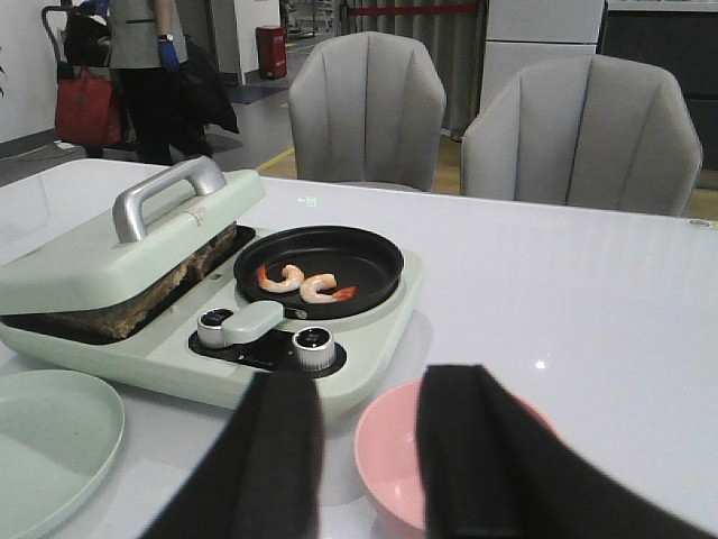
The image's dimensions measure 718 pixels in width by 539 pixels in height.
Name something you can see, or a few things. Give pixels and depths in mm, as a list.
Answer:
- shrimp (306, 285): 524 mm
- black pan (320, 267): 576 mm

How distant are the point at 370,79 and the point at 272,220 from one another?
1.10 meters

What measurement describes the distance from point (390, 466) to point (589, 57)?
3.831 feet

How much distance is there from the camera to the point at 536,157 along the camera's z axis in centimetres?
128.2

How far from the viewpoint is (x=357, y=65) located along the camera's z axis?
177.4cm

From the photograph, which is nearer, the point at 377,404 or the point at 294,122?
the point at 377,404

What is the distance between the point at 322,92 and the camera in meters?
1.75

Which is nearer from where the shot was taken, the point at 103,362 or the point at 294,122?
the point at 103,362

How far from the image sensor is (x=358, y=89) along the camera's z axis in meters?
1.79

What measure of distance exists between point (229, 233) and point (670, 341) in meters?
0.47

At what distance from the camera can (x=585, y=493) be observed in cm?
7.3

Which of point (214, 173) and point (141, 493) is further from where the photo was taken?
point (214, 173)

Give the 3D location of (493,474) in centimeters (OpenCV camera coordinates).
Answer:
(2.0, 3.2, 8.3)

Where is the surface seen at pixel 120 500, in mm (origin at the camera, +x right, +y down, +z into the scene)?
(-163, 169, 386)

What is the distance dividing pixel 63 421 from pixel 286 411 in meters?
0.43

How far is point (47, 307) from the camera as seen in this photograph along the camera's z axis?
1.484ft

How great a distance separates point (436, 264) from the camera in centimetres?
69.6

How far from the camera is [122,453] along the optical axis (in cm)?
42.5
